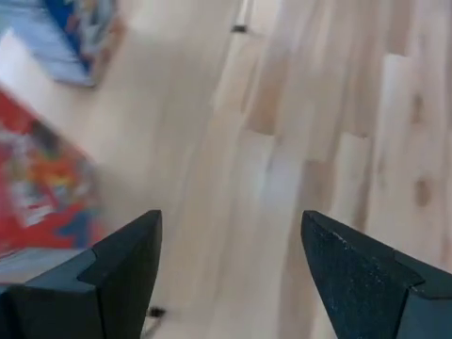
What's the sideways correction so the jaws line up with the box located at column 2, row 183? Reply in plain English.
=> Best guess: 8.6 centimetres left.
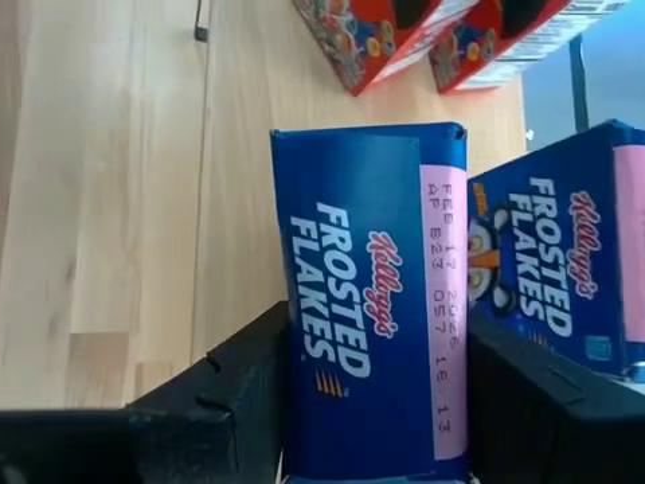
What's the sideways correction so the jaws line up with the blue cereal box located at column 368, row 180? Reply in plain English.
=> Best guess: 0.4 centimetres left.
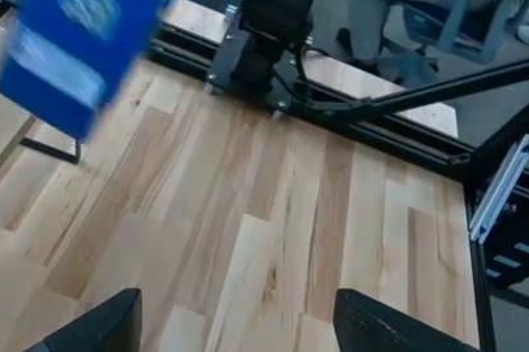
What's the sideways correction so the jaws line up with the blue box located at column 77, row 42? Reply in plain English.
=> Best guess: 5.7 centimetres left.
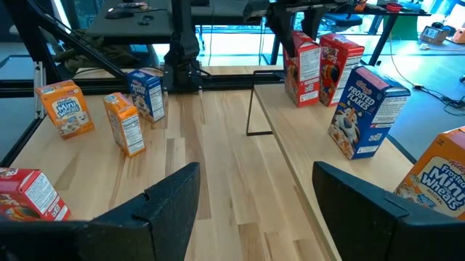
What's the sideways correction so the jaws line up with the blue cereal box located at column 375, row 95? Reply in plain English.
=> Best guess: 16.9 centimetres right.
